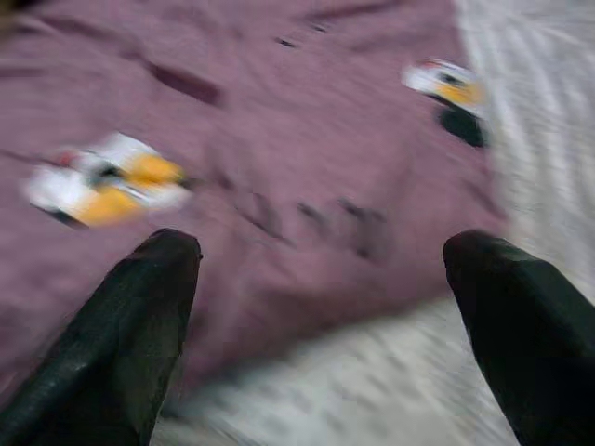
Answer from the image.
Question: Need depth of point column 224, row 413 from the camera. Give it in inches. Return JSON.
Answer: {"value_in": 7.5}

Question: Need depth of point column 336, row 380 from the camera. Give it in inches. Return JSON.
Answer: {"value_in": 8.1}

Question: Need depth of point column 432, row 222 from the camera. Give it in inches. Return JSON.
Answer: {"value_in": 8.3}

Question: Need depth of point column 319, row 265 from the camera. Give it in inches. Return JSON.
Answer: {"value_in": 7.0}

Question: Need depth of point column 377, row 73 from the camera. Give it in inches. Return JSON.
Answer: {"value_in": 14.6}

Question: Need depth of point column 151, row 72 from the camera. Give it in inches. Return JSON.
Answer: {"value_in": 13.4}

